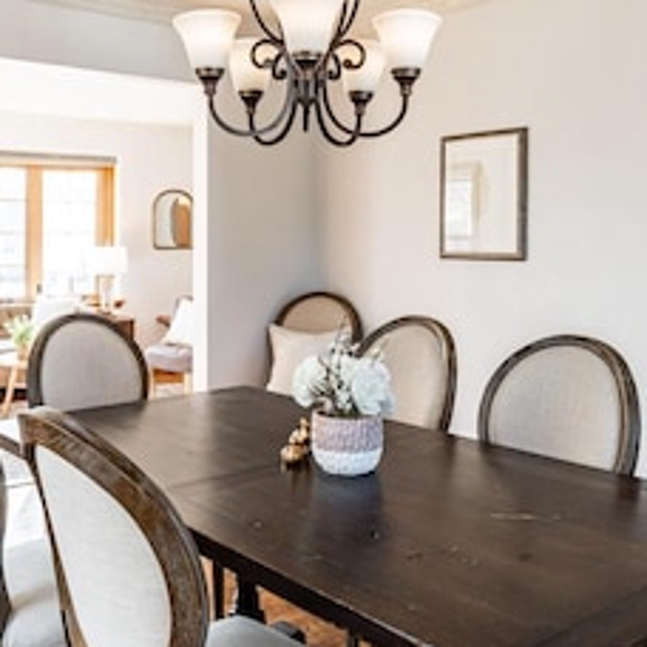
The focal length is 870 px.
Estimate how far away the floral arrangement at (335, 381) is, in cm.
198.6
